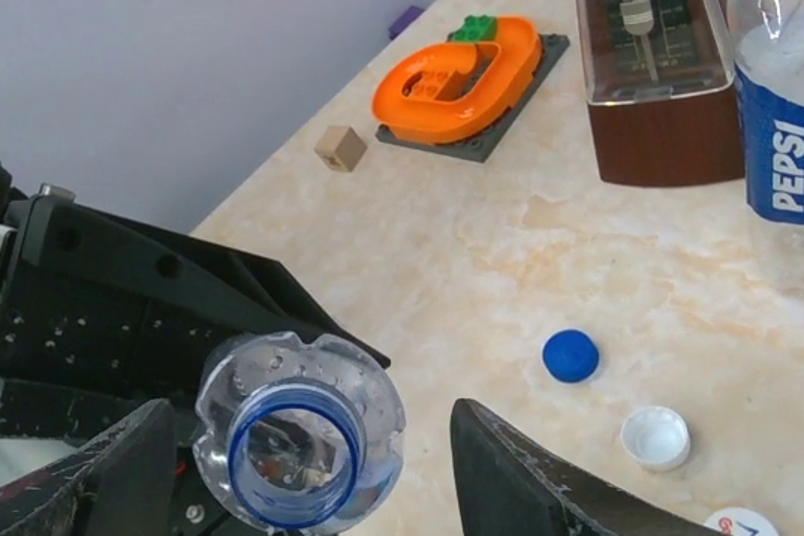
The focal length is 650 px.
1. If one sentence says the blue cap located at [571, 354] is not left of centre and another says the blue cap located at [571, 354] is not right of centre, which sentence is wrong, the second or the first?
[A] the second [B] the first
[A] the second
2. I want to add a text label beside the white cap located at [655, 428] on its side facing the gripper. Should it go to the left or right of the white cap located at [655, 428]?
[A] left [B] right
[A] left
3. To move the blue cap located at [571, 354] toward the middle of the image, do I slide it right or left?
[A] right [B] left
[B] left
4. Would shoving the white cap located at [655, 428] rightward bring it closer to the middle of the picture?
[A] no [B] yes
[A] no
